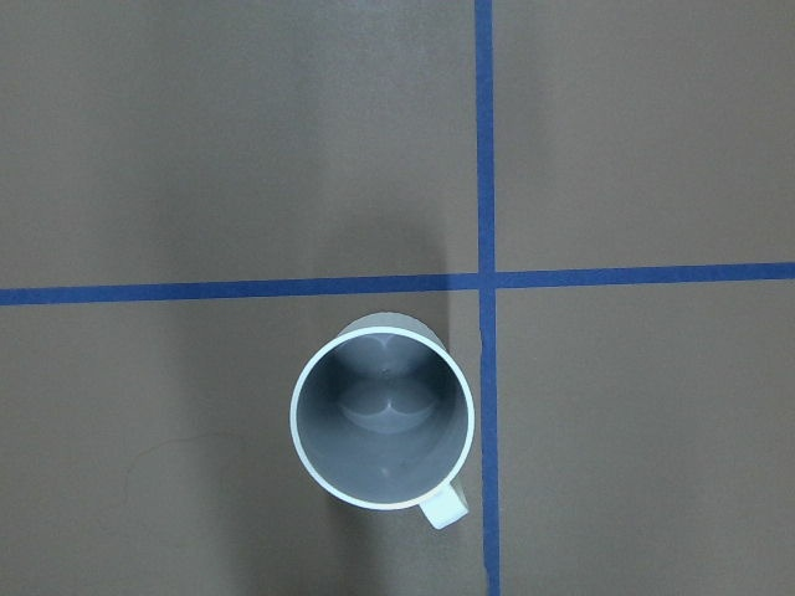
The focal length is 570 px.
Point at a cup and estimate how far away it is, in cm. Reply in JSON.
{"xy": [381, 410], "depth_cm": 35.2}
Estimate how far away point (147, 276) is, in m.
0.348
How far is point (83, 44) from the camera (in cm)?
33.5
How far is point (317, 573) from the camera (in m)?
0.366
